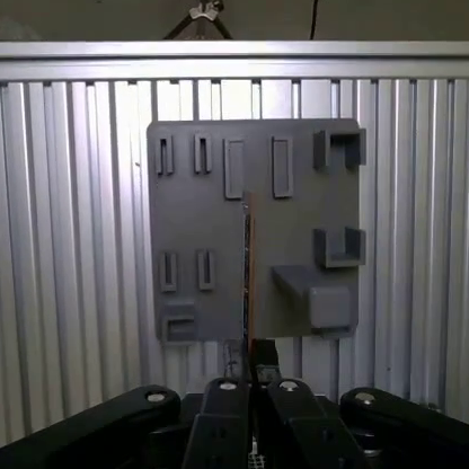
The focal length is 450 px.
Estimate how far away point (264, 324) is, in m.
0.441
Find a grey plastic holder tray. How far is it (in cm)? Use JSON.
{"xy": [295, 166], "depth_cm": 43.3}
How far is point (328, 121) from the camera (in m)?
0.432
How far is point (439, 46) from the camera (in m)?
0.438
